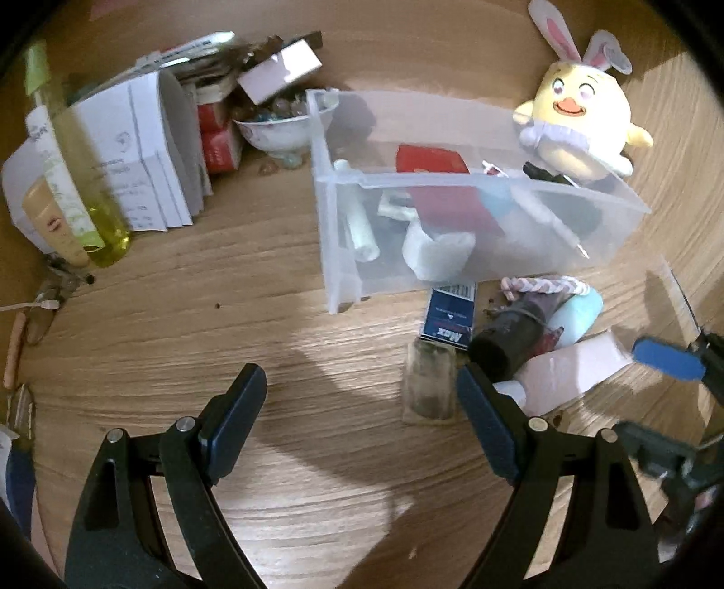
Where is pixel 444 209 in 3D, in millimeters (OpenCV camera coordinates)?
(33, -34, 105)

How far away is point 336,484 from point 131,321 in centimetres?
16.2

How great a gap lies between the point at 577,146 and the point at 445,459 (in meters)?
0.341

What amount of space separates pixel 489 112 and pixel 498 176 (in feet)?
0.589

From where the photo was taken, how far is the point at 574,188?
10.6cm

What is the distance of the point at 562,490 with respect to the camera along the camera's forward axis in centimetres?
8.9

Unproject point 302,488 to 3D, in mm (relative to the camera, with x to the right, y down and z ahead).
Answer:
(-26, 85, 97)

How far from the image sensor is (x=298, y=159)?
0.786ft

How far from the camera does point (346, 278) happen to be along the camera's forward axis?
0.426 ft

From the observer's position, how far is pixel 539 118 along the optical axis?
0.267 metres

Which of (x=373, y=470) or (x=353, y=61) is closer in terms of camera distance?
(x=373, y=470)

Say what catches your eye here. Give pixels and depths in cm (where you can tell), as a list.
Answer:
- blue Max box (448, 313): 14.6 cm
- green-yellow bottle (77, 181)
- clear plastic bin (453, 213)
- small murky sachet (428, 385): 11.8 cm
- pink tube (575, 367): 11.9 cm
- folded paper box (145, 150): 12.8 cm

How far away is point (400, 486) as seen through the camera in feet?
0.327

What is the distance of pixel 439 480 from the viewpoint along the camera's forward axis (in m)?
0.101

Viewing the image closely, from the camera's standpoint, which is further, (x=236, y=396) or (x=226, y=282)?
(x=226, y=282)

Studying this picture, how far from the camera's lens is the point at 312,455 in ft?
0.351

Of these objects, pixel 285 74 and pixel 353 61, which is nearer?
pixel 285 74

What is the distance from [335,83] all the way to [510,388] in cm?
34.0
